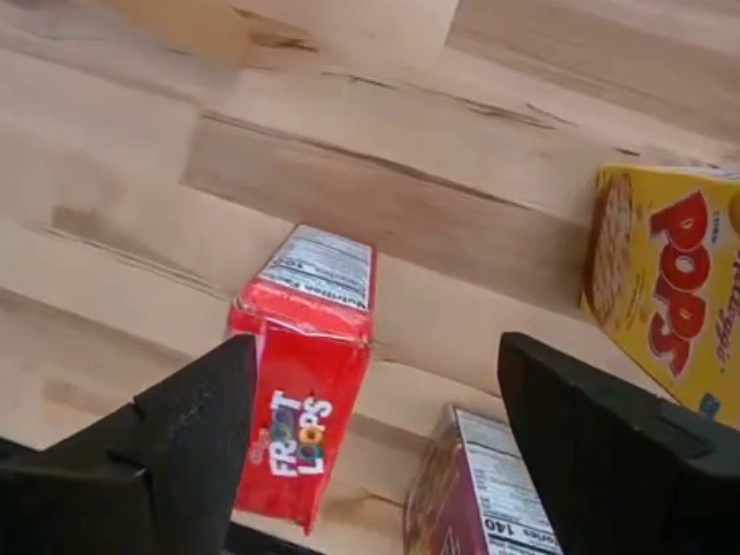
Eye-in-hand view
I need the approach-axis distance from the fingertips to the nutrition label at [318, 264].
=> 3.2 inches.
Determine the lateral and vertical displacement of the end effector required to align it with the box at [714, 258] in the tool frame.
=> 4.1 inches to the right; 0.1 inches up.
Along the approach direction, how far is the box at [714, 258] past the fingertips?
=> 2.0 inches.
